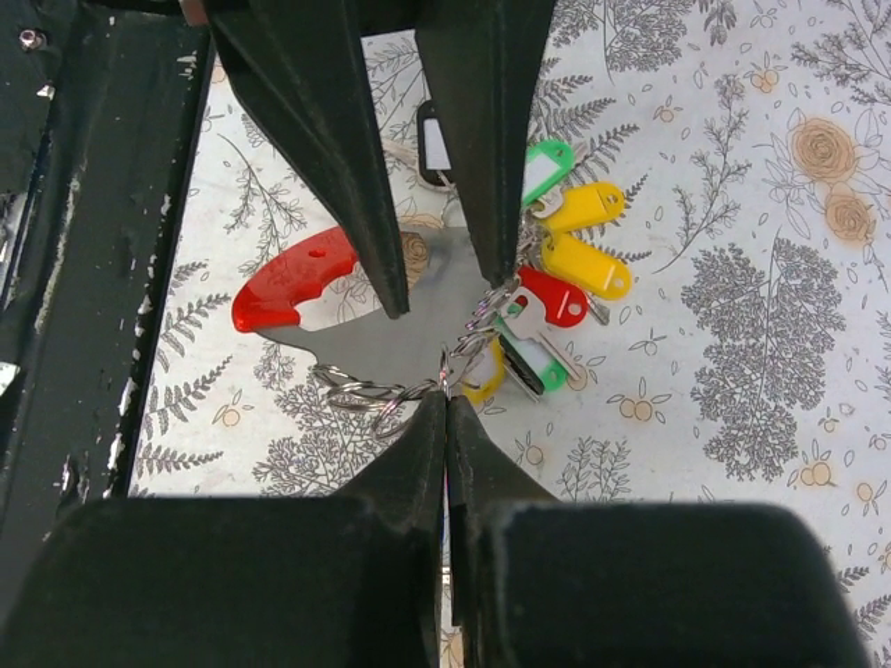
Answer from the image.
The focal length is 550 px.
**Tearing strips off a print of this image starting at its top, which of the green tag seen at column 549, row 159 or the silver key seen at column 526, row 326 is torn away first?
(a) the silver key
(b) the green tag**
b

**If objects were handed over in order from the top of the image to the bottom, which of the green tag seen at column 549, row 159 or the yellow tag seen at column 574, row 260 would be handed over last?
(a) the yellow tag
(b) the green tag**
a

